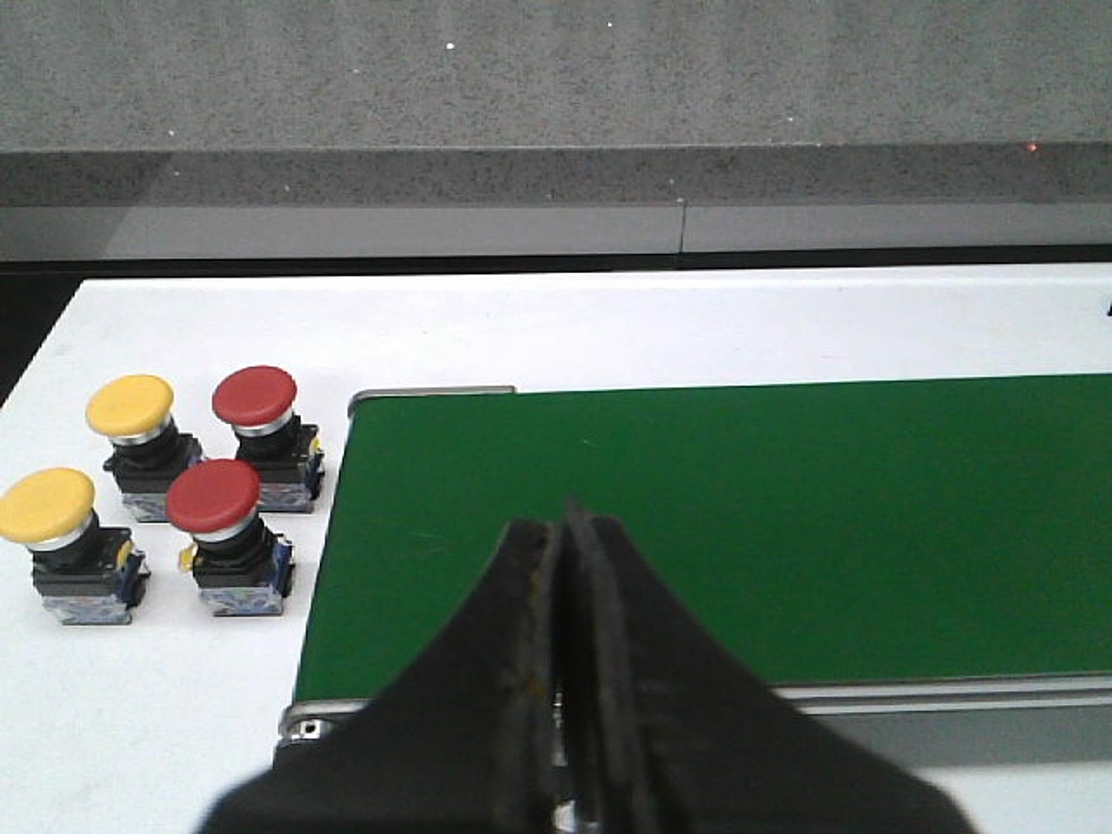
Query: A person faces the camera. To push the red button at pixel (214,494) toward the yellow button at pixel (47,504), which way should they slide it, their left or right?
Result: right
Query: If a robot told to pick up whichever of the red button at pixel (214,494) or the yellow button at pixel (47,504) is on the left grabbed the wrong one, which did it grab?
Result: the red button
